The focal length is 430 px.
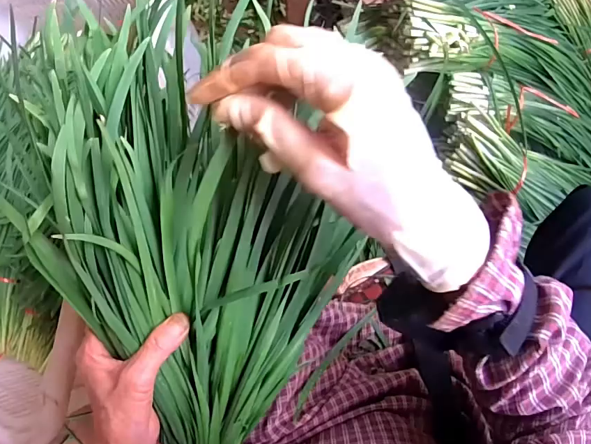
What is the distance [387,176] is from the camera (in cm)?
18.3

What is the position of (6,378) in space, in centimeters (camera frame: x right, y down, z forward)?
(-43.3, 24.6, 51.7)

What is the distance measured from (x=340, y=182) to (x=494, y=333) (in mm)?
124

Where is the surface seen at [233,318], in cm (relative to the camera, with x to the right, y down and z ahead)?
(-4.4, 7.1, 30.7)

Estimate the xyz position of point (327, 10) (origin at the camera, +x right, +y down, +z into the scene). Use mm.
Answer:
(89, -417, 787)

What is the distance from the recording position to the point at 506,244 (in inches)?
8.13

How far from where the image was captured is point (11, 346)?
0.576m

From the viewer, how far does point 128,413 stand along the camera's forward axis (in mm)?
266

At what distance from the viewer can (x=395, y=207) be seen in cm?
18.7

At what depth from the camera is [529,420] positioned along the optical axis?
244mm

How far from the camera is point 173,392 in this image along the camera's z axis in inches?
11.89

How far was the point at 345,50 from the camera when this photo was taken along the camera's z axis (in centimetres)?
19.8

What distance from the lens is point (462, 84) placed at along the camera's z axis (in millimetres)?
598
